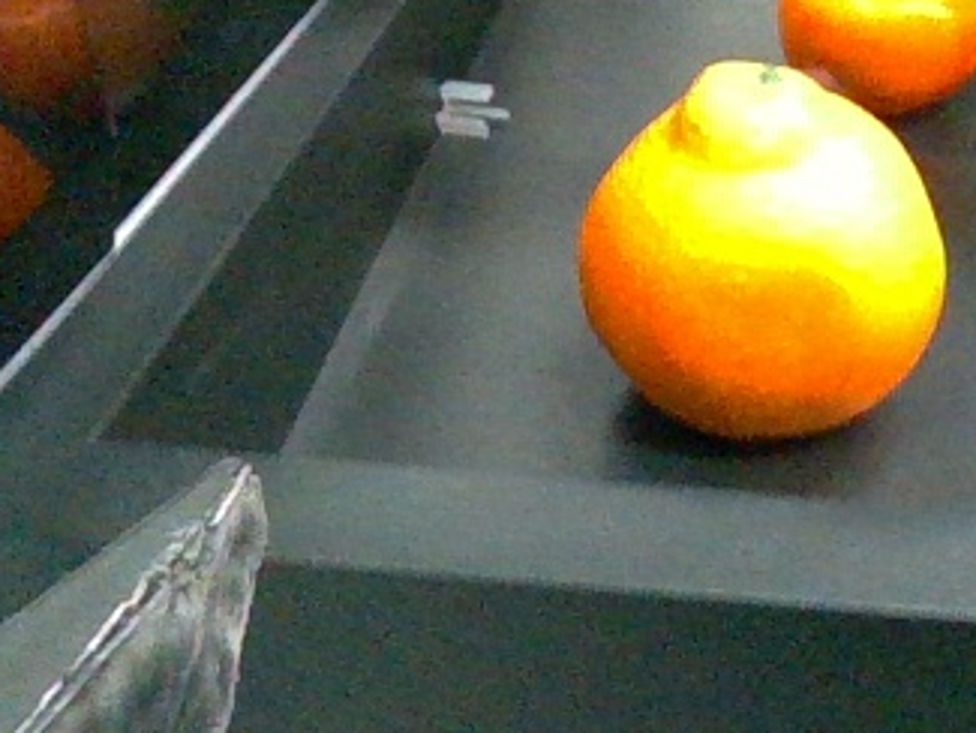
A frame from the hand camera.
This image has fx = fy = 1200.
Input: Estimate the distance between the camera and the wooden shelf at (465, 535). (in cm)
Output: Wooden shelf not visible
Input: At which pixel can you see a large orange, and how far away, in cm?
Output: (764, 250), 27.0 centimetres
